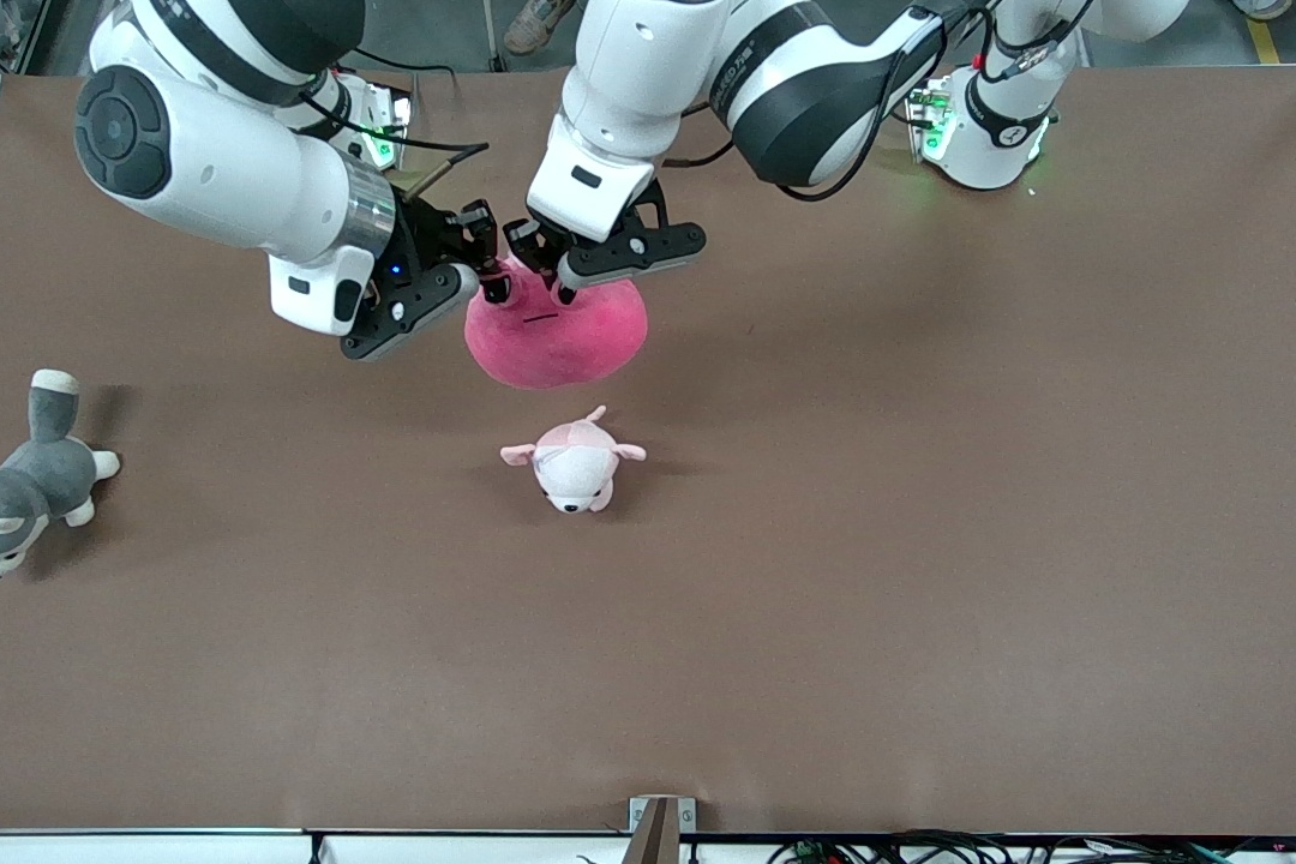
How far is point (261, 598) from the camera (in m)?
1.069
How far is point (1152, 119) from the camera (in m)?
1.328
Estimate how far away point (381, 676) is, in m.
1.030
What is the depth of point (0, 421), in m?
1.158
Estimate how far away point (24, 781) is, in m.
0.982
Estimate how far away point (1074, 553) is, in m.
1.069
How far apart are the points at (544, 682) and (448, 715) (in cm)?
12.7
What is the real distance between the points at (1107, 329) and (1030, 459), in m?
0.253
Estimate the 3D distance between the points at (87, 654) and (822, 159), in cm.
110.7
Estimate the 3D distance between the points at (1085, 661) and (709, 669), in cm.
48.3
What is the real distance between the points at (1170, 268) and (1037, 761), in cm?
77.8
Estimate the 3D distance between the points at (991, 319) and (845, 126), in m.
0.784
